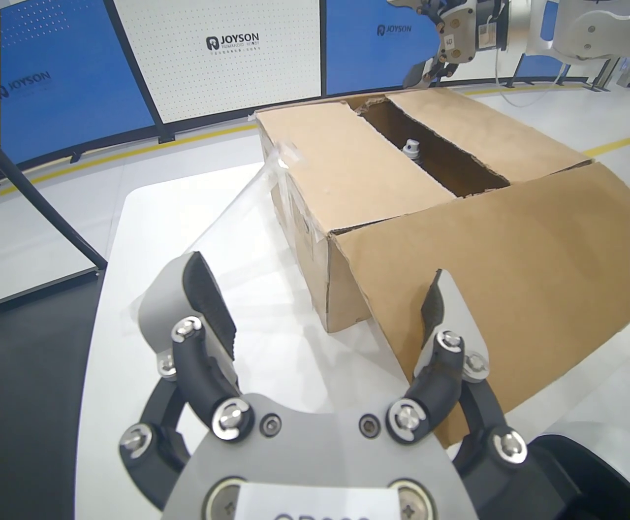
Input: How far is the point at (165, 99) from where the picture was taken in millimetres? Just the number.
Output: 1844
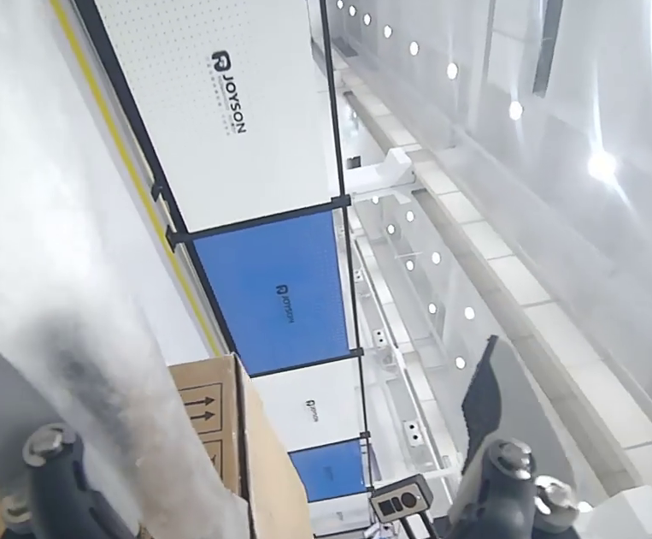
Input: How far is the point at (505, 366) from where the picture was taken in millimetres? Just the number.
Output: 107
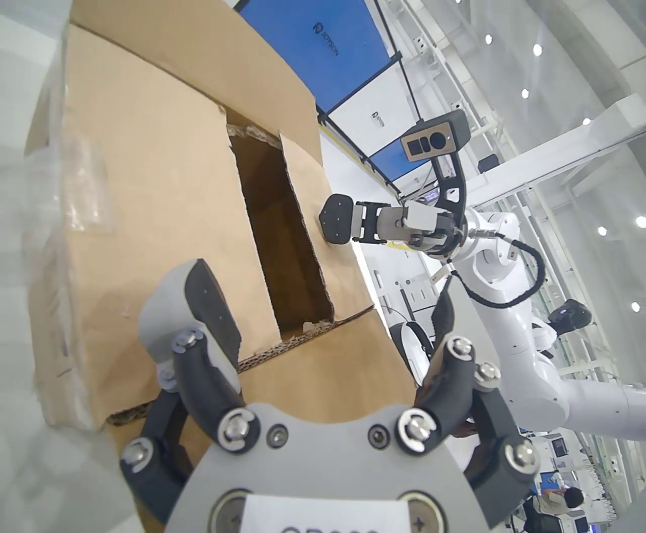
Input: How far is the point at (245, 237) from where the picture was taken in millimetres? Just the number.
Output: 195
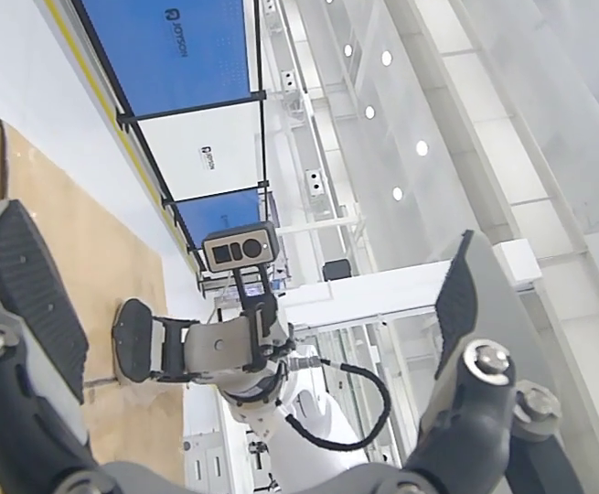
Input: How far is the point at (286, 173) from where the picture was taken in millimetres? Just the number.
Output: 7101
